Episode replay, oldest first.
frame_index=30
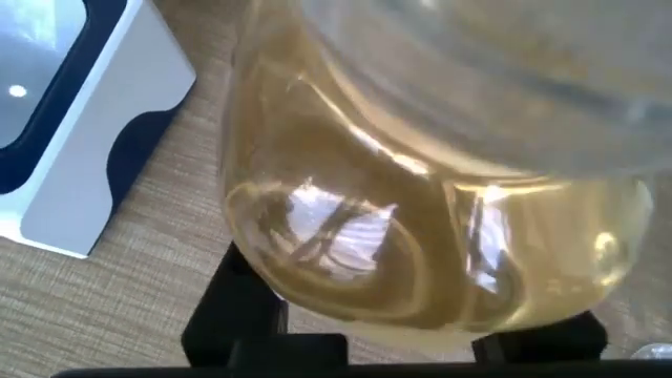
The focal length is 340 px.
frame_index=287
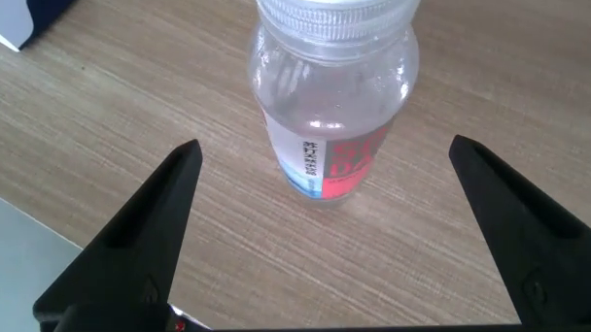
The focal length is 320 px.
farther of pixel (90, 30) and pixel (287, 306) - pixel (90, 30)
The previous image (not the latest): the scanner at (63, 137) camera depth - 113 mm
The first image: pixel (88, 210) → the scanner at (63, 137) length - 38 mm
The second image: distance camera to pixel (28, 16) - 287 mm
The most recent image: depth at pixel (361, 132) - 98 mm
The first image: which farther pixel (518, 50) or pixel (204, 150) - pixel (518, 50)
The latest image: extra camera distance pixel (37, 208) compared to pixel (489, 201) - 164 mm
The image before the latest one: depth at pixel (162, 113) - 159 mm
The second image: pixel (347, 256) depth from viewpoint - 232 mm
